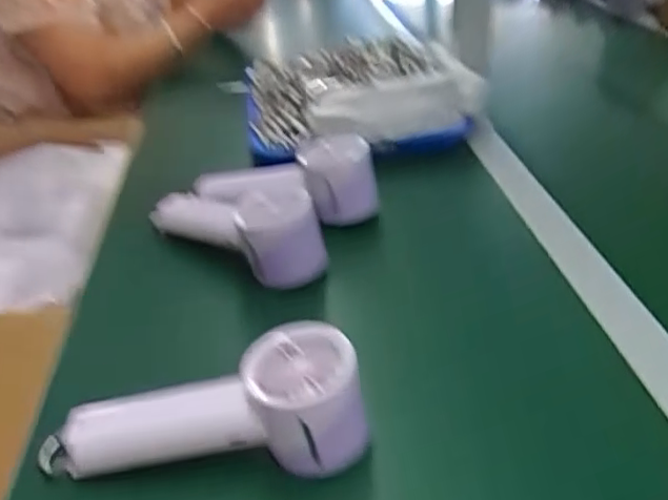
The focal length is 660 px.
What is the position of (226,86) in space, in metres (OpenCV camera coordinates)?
(-0.157, -0.240, 0.967)

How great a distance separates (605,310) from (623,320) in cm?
2.4

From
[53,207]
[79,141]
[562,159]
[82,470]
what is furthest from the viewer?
[562,159]

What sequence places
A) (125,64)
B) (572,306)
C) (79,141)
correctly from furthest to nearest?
1. (125,64)
2. (79,141)
3. (572,306)

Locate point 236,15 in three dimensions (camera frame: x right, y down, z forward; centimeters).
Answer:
(-18.8, -45.3, 127.0)

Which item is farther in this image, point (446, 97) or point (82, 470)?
point (446, 97)

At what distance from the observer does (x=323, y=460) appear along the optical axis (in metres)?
0.368

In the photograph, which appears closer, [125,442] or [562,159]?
[125,442]

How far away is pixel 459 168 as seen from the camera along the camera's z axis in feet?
2.152

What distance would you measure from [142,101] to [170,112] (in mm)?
51

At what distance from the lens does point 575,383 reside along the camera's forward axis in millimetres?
680

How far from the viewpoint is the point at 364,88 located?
2.272 feet

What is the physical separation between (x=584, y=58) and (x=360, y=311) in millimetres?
1030

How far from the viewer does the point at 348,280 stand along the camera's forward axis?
1.973 ft

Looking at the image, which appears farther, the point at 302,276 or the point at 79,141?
the point at 79,141

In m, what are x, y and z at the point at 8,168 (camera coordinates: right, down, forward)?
(-0.457, -0.115, 0.928)

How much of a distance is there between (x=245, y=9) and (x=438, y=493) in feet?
3.097

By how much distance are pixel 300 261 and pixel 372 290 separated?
10.7cm

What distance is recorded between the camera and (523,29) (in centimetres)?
143.3

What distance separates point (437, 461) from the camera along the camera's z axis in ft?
2.208

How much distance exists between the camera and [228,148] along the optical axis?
1.244 metres

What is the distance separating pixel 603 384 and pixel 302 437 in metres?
0.447

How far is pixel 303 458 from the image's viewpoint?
1.211 ft
